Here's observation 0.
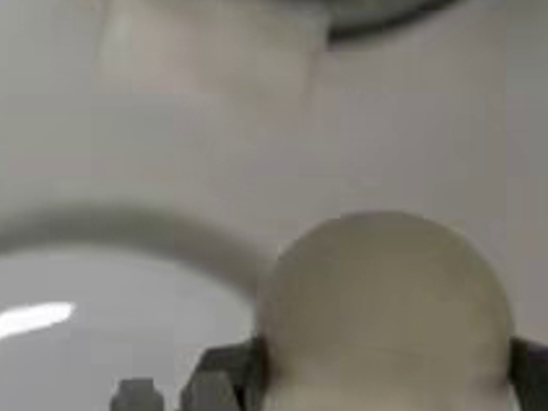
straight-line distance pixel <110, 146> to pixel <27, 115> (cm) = 4.9
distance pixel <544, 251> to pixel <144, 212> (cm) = 25.4
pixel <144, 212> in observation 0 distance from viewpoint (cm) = 50.6
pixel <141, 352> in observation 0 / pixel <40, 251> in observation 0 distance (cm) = 8.0
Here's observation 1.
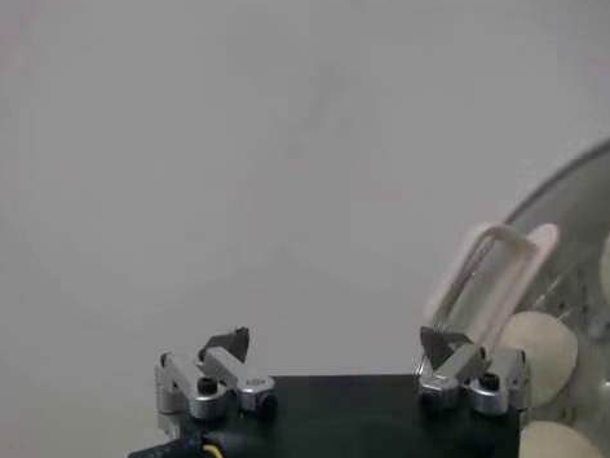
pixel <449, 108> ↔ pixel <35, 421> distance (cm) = 67.5
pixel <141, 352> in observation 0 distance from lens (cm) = 49.3
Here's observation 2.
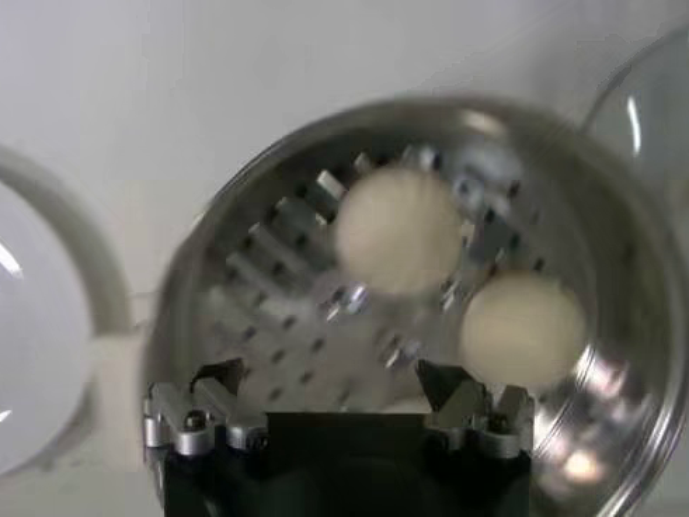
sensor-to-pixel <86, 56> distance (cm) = 37.0
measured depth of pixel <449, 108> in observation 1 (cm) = 59.4
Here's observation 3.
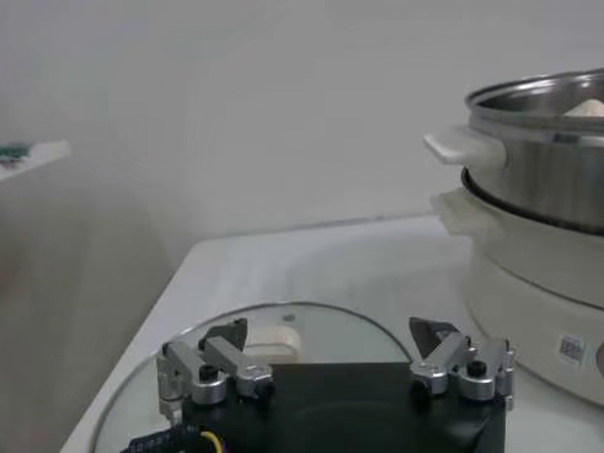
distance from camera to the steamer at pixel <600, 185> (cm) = 23.8
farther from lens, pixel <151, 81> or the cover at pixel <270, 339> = pixel <151, 81>
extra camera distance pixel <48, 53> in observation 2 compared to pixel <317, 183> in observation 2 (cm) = 7.5
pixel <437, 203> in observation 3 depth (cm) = 37.8
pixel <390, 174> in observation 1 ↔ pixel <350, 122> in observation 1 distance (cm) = 8.9
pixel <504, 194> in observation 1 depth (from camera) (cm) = 58.7
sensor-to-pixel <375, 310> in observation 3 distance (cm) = 45.2
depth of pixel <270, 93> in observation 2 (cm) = 40.1
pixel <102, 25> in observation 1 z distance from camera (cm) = 56.2
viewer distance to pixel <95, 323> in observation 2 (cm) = 41.9
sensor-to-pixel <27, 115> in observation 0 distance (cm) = 49.9
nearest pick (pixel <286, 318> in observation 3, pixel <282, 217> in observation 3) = pixel <286, 318> in observation 3
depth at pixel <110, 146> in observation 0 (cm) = 50.5
